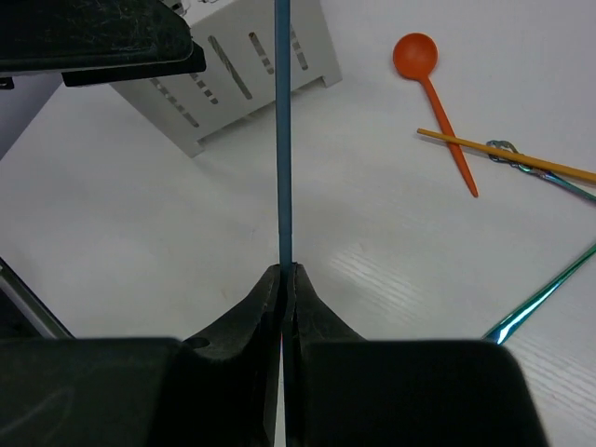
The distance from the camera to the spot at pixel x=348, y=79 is 15.1 inches.
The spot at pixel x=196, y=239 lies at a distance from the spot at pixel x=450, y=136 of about 10.1 inches.
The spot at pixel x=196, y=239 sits 14.6 inches from the camera.
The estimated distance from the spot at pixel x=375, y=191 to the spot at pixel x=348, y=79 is 5.3 inches.
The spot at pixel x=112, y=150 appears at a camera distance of 18.1 inches.
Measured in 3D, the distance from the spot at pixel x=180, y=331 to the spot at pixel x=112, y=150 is 10.1 inches.
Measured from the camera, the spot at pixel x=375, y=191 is 13.0 inches away.
